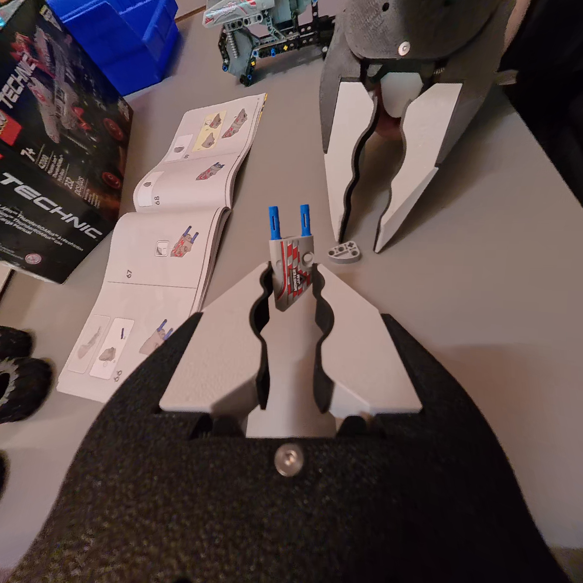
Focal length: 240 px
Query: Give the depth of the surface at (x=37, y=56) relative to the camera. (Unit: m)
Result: 0.260 metres or so.
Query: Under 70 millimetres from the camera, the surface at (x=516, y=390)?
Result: no
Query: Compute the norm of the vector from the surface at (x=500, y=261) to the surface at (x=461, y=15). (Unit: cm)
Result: About 13.7 centimetres apart.
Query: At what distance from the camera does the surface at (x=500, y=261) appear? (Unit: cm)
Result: Its depth is about 16.6 centimetres.
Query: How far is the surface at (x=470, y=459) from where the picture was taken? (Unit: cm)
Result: I'd say 5.4 centimetres.
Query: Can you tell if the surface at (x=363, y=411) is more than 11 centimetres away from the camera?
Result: no
